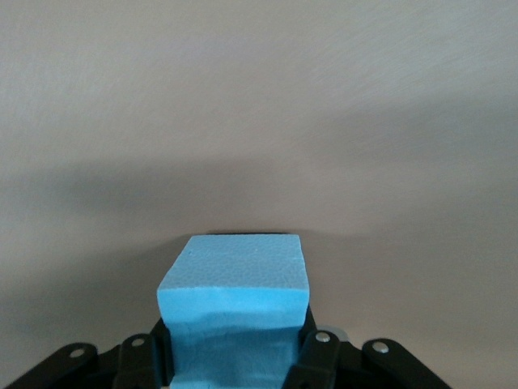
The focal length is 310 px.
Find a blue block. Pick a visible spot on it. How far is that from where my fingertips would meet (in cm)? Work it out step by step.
Where the fingertips would meet: pixel (240, 309), depth ≈ 16.4 cm
Blue block: pixel (232, 293), depth ≈ 12.1 cm
Ahead = object depth - fingertip depth = 12.1 - 16.4 = -4.3 cm
Right of the fingertips ≈ 0.0 cm
Down from the fingertips ≈ -2.2 cm
Straight-line distance = √(ahead² + right² + down²) = √((-4.3)² + 0.0² + (-2.2)²) = 4.8 cm
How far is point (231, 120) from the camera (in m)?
0.168
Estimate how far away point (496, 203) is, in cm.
17.3
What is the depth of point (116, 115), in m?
0.170
